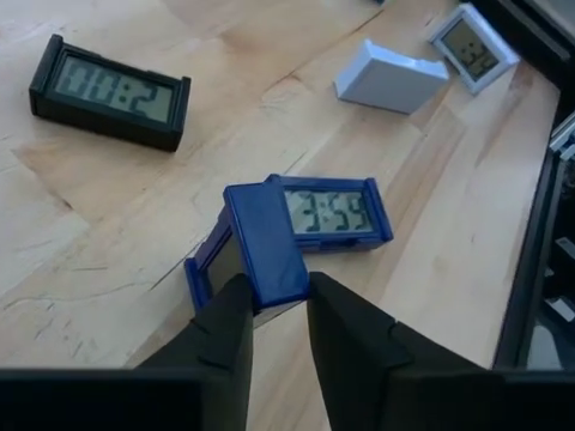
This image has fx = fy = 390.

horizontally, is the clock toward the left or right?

left

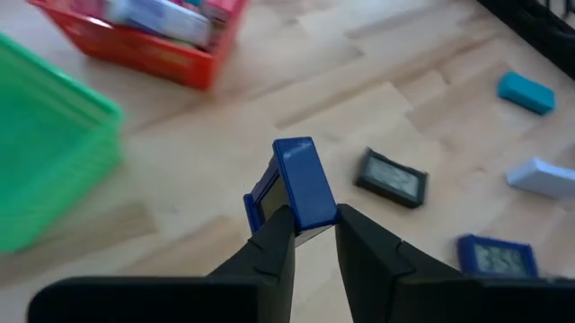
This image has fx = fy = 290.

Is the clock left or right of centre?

right

